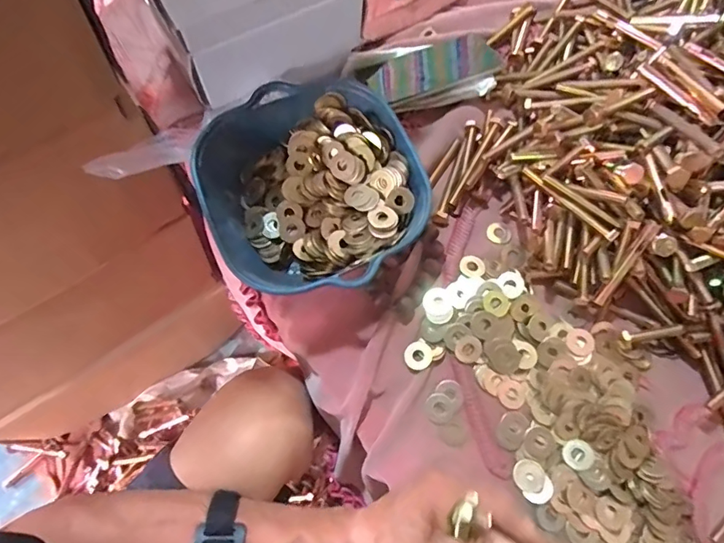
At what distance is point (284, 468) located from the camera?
41.4 centimetres

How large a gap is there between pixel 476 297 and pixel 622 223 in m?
0.140

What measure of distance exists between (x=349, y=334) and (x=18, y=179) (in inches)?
11.86

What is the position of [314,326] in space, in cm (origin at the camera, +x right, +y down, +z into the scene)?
(-4.4, 5.1, 44.9)

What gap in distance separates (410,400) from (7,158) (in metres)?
0.367

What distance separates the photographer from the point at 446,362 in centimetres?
43.2

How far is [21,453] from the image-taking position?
793mm

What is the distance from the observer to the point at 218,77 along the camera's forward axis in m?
0.454

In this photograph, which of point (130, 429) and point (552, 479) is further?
point (130, 429)

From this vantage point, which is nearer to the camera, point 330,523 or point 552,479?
point 330,523

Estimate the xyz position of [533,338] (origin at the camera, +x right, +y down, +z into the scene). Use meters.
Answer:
(0.155, 0.060, 0.437)

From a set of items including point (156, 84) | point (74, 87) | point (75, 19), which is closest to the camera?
point (75, 19)

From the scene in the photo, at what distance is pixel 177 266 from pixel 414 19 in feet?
1.400

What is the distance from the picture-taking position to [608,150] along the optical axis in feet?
1.441

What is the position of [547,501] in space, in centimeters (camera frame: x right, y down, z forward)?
(15.2, 18.8, 39.4)

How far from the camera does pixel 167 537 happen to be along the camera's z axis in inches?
13.47

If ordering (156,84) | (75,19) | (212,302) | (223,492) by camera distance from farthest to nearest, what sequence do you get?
(212,302), (156,84), (223,492), (75,19)

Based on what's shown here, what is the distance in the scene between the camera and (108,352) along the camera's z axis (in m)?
0.683

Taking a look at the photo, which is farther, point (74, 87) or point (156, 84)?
point (156, 84)

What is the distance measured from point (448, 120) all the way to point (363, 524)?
0.397 metres

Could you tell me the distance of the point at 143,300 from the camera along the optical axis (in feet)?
2.080

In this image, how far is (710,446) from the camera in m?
0.423

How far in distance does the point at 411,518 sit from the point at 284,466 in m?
0.126
